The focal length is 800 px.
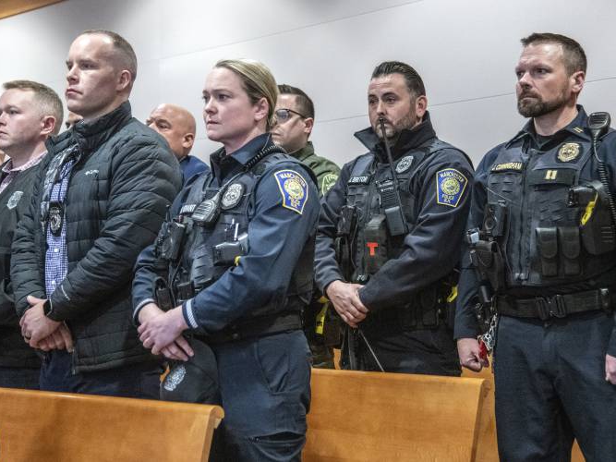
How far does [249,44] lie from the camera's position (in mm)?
5506

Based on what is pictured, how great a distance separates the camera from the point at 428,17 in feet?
15.2

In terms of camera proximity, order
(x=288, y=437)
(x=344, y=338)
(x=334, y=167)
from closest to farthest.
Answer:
(x=288, y=437), (x=344, y=338), (x=334, y=167)

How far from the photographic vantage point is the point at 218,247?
219 cm

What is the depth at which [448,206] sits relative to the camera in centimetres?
289

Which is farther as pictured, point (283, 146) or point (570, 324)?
point (283, 146)

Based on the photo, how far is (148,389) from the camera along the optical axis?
264cm

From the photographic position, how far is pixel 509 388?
97.5 inches

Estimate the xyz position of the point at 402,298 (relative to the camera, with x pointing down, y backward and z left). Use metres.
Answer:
(0.24, -2.85, -0.34)

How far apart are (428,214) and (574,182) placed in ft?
1.95

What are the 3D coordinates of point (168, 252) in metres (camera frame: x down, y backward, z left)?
(0.06, -2.32, 0.41)

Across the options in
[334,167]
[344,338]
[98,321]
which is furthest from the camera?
[334,167]

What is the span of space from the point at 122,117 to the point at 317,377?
1.17 m

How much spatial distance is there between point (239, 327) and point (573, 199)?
107cm

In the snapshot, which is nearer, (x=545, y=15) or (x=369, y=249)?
(x=369, y=249)

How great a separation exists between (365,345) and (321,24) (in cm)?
275

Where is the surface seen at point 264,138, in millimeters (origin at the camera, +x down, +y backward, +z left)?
(-283, -2430, 132)

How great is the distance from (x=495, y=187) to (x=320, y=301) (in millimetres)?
1067

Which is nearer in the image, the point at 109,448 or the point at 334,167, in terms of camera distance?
the point at 109,448

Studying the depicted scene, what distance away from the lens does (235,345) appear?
2.18 m

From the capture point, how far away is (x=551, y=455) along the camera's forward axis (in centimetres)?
242

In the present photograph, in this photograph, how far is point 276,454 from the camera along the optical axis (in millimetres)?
2067

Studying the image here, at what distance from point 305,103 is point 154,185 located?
1627 millimetres
